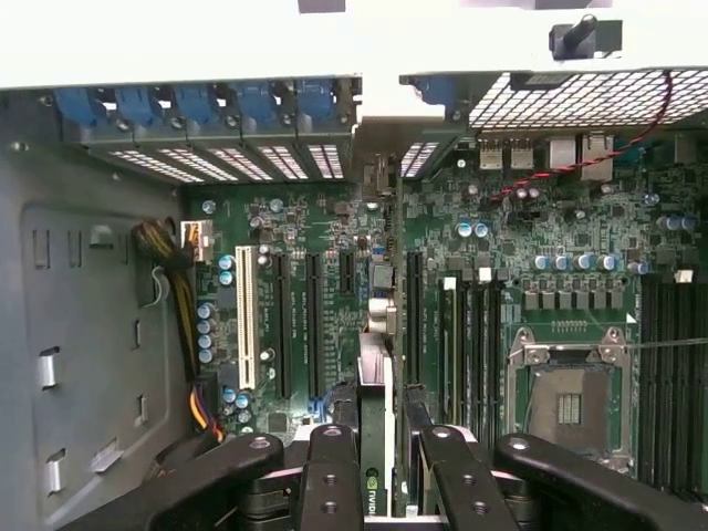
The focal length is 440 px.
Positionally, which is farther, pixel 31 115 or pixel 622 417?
pixel 622 417

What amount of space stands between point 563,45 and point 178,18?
0.103 meters

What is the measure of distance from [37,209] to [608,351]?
295 millimetres

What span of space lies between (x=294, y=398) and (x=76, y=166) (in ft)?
0.570

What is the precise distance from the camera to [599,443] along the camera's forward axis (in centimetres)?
26.8

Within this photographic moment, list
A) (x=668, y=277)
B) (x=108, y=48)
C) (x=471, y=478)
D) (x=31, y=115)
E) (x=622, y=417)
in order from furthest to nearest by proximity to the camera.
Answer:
(x=622, y=417) → (x=668, y=277) → (x=31, y=115) → (x=108, y=48) → (x=471, y=478)

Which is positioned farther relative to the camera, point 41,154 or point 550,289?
point 550,289

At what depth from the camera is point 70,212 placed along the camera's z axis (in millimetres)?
166

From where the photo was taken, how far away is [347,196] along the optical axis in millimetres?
266

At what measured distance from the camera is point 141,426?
0.218 metres

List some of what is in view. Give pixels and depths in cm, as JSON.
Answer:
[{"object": "gpu", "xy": [376, 371], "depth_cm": 14.2}, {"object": "empty CPU socket", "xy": [570, 402], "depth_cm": 26.9}]

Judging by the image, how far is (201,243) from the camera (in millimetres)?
246

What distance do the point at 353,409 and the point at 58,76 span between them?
0.125 meters

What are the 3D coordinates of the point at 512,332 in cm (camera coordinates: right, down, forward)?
(9.8, 3.8, 26.7)

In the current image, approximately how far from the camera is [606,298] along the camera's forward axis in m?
0.261

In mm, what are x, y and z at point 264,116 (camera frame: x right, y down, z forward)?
(-31, -54, 151)

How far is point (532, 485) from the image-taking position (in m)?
0.094

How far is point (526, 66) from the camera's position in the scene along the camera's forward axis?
4.56 inches
